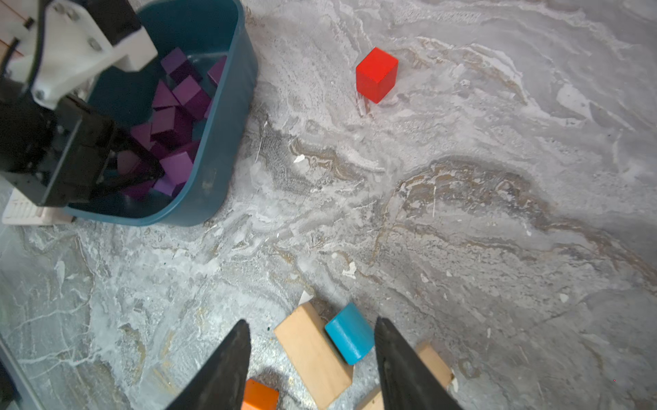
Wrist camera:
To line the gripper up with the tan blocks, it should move 0.00 meters to the left and 0.08 meters down.
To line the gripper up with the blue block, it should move 0.02 meters to the right and 0.07 meters down.
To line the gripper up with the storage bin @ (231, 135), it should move 0.09 meters to the left and 0.04 meters up.
